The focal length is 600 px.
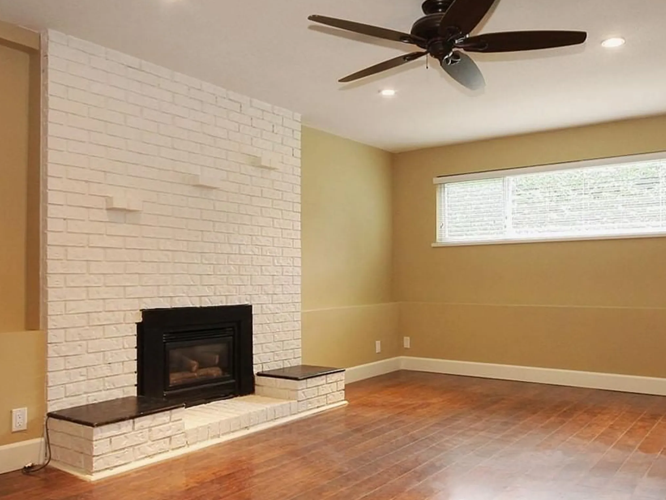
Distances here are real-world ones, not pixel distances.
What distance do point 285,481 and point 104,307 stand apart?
5.55 ft

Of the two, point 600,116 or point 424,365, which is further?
point 424,365

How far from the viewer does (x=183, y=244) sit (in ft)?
14.8

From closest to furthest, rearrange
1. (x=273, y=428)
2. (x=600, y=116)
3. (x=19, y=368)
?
(x=19, y=368)
(x=273, y=428)
(x=600, y=116)

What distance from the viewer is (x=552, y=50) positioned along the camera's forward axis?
3828mm

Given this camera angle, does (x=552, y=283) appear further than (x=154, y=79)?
Yes

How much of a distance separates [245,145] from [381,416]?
245cm

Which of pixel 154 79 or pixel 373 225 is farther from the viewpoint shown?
pixel 373 225

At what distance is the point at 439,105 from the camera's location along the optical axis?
5107 mm

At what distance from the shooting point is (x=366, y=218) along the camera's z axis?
6.64 meters

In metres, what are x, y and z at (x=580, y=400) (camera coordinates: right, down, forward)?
(2.14, 1.30, 4.95)

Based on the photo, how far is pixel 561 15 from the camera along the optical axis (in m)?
3.26

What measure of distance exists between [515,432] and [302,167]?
3.10 meters

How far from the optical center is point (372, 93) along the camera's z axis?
189 inches

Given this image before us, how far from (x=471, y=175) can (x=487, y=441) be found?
3.38m

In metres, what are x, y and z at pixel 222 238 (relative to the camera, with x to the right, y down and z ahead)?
(-0.86, -0.09, 4.82)

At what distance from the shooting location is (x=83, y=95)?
394cm

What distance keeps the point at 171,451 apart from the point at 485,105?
144 inches

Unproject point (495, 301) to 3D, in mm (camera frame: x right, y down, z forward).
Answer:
(1768, 560, 6261)

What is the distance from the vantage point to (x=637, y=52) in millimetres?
3798

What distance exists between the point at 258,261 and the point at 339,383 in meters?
1.24

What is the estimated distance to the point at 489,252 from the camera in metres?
6.31

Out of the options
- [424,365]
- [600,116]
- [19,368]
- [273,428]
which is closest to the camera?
[19,368]
